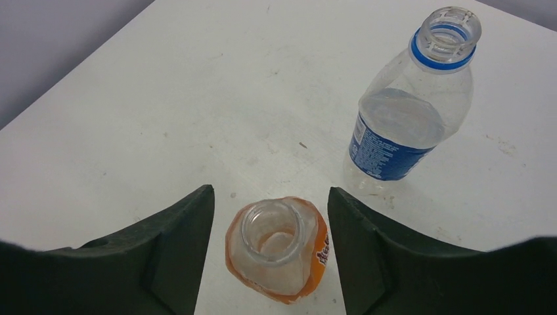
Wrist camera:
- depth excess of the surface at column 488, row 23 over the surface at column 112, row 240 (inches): 13.3
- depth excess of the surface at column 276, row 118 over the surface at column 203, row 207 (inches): 10.5
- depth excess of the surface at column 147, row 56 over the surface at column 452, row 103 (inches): 11.6
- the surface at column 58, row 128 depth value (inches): 16.9
